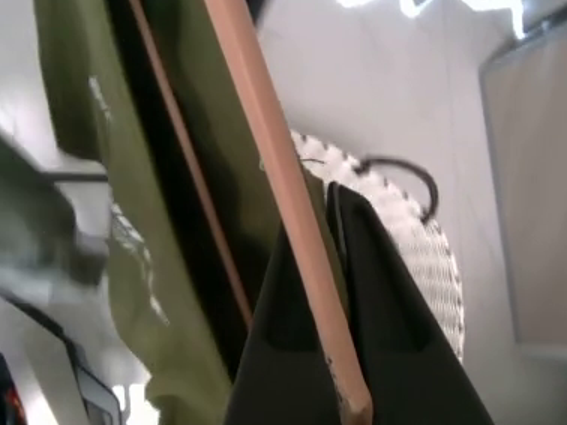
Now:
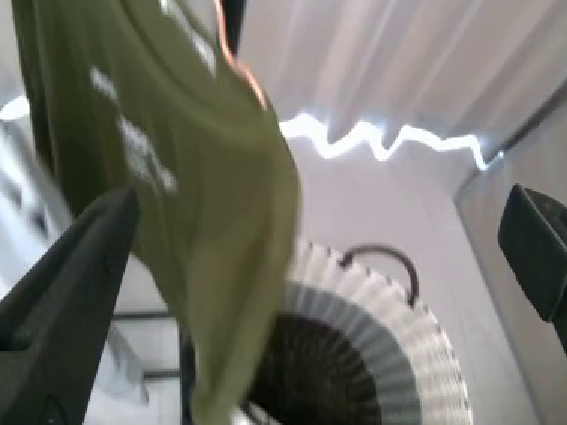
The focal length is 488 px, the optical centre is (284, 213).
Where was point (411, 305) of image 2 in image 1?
[424, 223]
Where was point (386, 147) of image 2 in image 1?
[417, 3]
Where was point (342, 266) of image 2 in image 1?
[357, 172]
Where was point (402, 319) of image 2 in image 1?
[410, 231]
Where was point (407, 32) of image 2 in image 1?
out of view
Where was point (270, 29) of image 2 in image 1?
out of view
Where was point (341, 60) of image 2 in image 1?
out of view
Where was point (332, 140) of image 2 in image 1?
out of view
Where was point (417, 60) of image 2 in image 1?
out of view
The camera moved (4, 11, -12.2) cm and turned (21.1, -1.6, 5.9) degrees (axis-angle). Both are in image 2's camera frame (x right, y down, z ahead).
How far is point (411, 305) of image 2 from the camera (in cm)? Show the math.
Match in image 1: (424, 223)
Lens distortion: small
Without the rotation = (424, 223) rotated by (-21.1, 1.6, -5.9) degrees = (460, 396)
Disparity in y = 396 - 305 = 91 px
Pixels from centre = 396 - 213 = 183 px
Depth = (focal length * move down - pixels from centre * move ahead) / disparity = (488 * 11 - 183 * (-12.2)) / 91 = (5368 - (-2232.6)) / 91 = 7600.6 / 91 = 83.5 cm
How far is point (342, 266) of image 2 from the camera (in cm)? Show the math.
Match in image 1: (357, 172)
Lens distortion: small
Without the rotation = (357, 172) rotated by (-21.1, 1.6, -5.9) degrees = (379, 347)
Disparity in y = 347 - 266 = 81 px
Pixels from centre = 347 - 213 = 134 px
Depth = (focal length * move down - pixels from centre * move ahead) / disparity = (488 * 11 - 134 * (-12.2)) / 81 = (5368 - (-1634.8)) / 81 = 7002.8 / 81 = 86.5 cm
